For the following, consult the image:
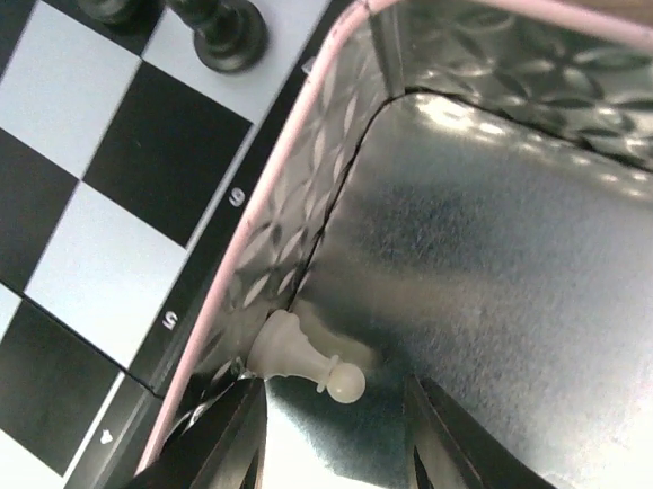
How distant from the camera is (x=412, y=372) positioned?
0.330 feet

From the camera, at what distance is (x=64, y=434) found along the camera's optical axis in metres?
0.105

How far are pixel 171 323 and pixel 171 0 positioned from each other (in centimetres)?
6.5

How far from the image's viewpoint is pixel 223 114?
9.5 centimetres

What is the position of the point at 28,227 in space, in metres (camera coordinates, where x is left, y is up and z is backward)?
(0.072, 0.004, -0.106)

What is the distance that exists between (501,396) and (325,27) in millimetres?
88

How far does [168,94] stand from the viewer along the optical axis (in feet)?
0.321

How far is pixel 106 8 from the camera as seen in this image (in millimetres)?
95

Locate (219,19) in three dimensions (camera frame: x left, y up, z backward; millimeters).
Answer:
(20, 42, -82)

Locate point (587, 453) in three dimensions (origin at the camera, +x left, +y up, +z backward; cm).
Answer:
(-5.6, -4.5, -9.4)

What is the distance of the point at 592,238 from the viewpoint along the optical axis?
93 millimetres

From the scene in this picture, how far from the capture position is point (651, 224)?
0.090m

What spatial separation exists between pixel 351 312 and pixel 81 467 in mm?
74

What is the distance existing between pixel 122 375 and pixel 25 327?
0.093ft

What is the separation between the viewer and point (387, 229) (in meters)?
0.102

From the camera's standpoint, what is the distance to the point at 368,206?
0.336 ft

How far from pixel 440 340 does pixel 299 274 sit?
0.118ft

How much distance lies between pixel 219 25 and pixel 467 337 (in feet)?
0.271
